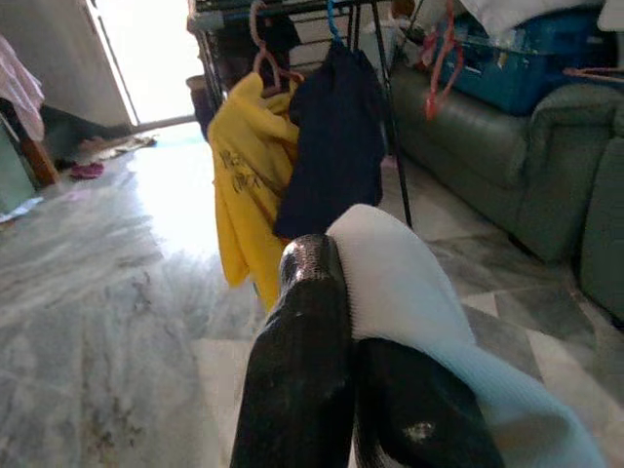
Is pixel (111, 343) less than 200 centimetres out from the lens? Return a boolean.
true

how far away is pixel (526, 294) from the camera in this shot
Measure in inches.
around 42 inches

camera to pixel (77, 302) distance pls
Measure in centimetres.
around 122 centimetres

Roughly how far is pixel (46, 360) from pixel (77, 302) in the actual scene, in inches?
around 8 inches

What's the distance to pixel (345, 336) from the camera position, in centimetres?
around 6 centimetres

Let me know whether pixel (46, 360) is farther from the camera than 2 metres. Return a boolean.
false

